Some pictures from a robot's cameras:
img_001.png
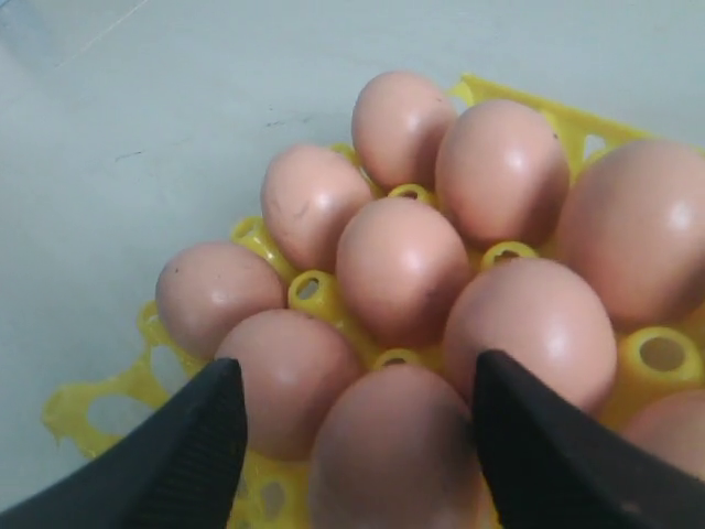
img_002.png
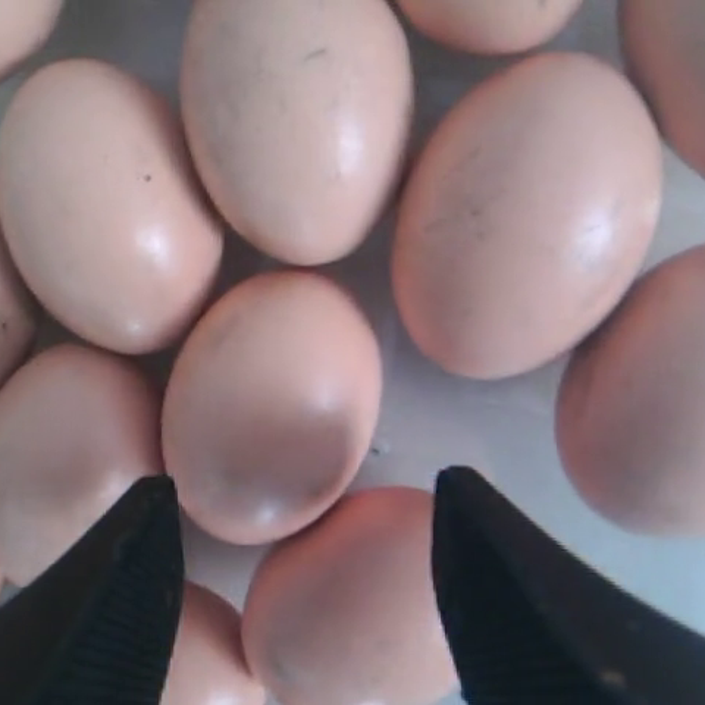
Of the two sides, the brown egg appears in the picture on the right.
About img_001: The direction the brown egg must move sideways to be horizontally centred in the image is left.
